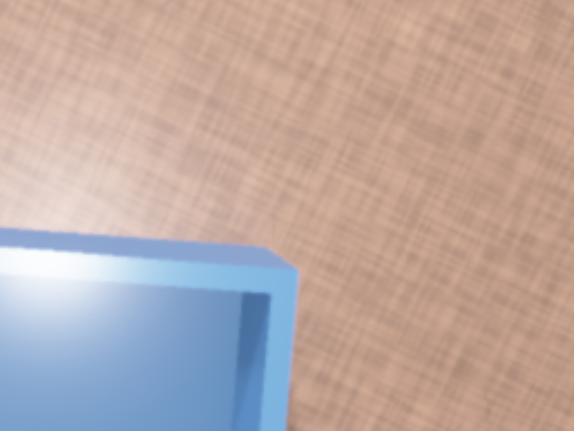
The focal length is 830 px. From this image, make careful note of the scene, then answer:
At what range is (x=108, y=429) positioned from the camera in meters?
0.297

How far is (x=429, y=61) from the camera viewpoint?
31.2 cm

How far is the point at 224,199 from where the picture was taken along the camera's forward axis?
302 mm

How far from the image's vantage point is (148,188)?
29.6cm

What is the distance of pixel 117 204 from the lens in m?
0.294

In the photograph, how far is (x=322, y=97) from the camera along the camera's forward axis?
1.003ft

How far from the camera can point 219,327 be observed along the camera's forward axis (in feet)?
0.992
